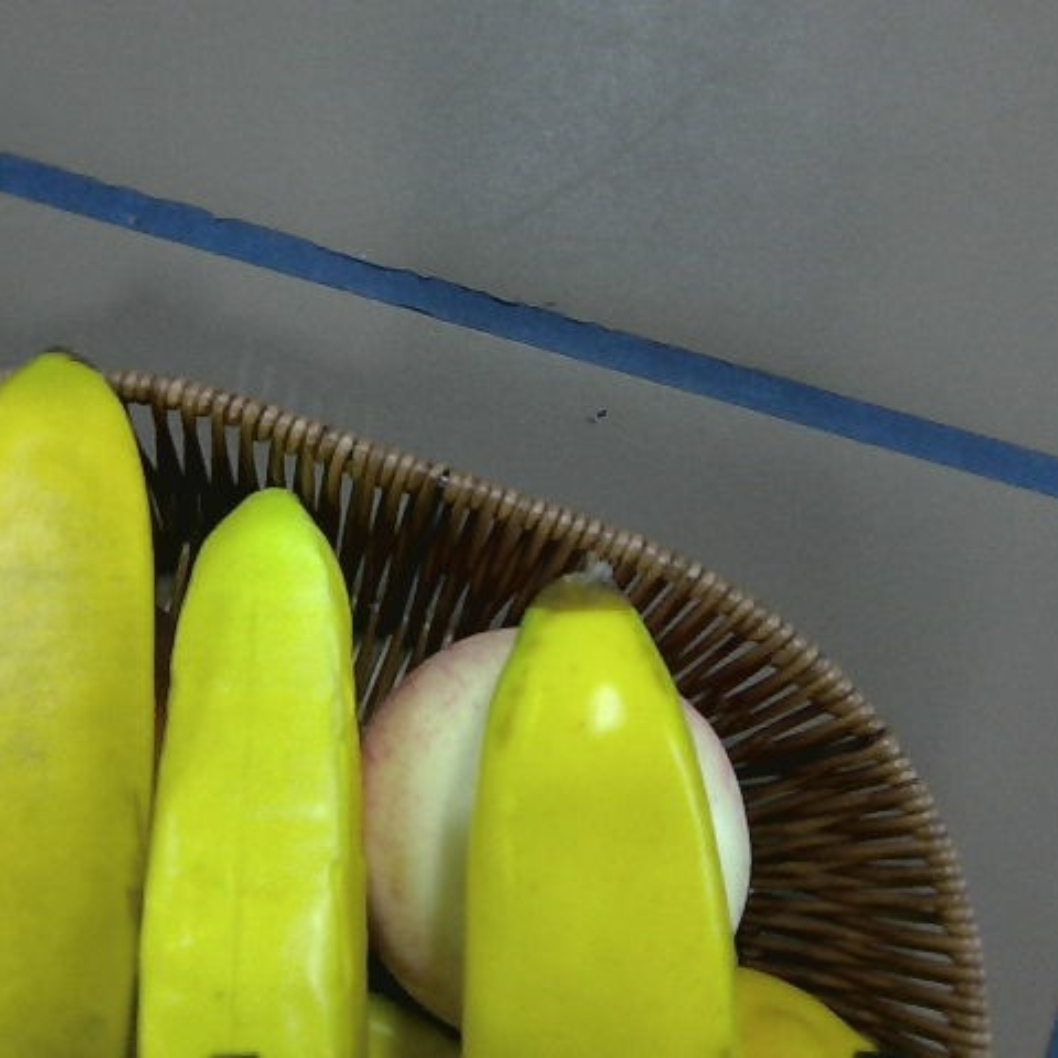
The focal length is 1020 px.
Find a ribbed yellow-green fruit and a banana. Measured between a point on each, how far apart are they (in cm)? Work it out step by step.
Ribbed yellow-green fruit: pixel (25, 794), depth ≈ 16.2 cm
Banana: pixel (256, 880), depth ≈ 16.2 cm
Gap in the image plane ≈ 3.9 cm
Depth gap = 16.2 - 16.2 = 0.0 cm
Total distance = sqrt(gap in the image plane^2 + depth gap^2) = sqrt(3.9^2 + 0.0^2) = 3.9 cm
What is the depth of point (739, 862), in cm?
18.8
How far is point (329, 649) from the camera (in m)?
0.187
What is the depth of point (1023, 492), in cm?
25.9
